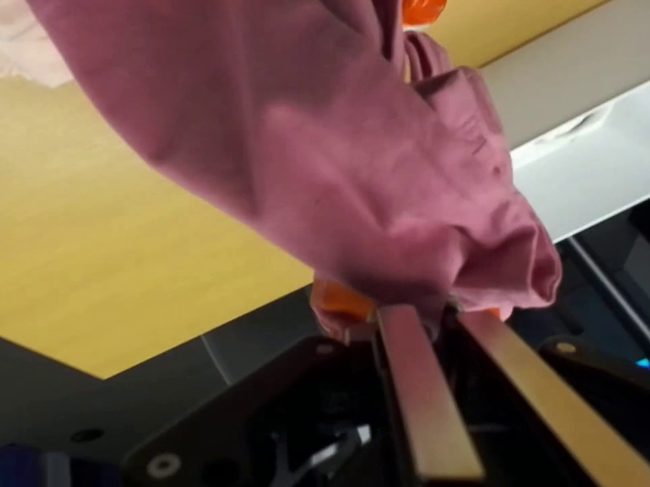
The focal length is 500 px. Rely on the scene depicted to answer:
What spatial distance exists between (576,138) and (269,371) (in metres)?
0.844

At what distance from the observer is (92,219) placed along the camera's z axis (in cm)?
68.2

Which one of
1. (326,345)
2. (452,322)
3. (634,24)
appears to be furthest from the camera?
(634,24)

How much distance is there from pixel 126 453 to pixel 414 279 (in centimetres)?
435.2

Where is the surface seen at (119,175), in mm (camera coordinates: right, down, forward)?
(-266, -88, 641)

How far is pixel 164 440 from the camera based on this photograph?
0.286 ft

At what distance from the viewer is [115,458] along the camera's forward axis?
3.894 m

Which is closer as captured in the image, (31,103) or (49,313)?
(31,103)

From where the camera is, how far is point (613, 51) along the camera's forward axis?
0.617m

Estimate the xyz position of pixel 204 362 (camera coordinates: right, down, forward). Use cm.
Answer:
(-74.9, 74.1, 308.7)

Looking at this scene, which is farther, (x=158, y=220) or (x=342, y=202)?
(x=158, y=220)

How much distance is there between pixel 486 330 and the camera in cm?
12.9

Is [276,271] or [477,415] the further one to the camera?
[276,271]

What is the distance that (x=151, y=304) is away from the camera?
34.65 inches

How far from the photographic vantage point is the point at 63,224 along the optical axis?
67.2cm

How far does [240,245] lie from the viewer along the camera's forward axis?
834 mm

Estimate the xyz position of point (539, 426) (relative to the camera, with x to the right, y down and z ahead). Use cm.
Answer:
(3.8, 3.2, 8.8)

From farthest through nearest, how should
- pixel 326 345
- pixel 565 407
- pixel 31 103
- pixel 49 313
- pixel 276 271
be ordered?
pixel 276 271, pixel 49 313, pixel 31 103, pixel 326 345, pixel 565 407

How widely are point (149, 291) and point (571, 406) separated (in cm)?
83.6

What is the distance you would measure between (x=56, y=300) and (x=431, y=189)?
799mm

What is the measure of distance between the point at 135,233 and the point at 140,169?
0.414 ft

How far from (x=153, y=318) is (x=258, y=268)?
218 mm

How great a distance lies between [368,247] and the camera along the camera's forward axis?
5.71 inches
